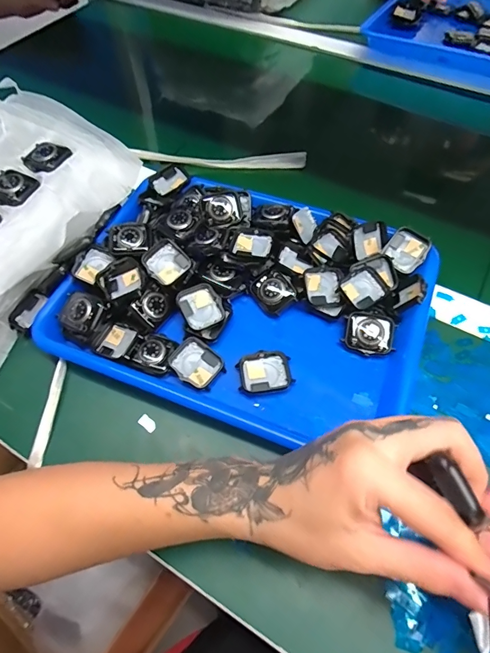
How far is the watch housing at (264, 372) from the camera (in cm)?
34.9
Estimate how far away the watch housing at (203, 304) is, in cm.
37.2
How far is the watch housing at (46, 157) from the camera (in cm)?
40.1
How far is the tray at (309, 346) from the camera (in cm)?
37.5
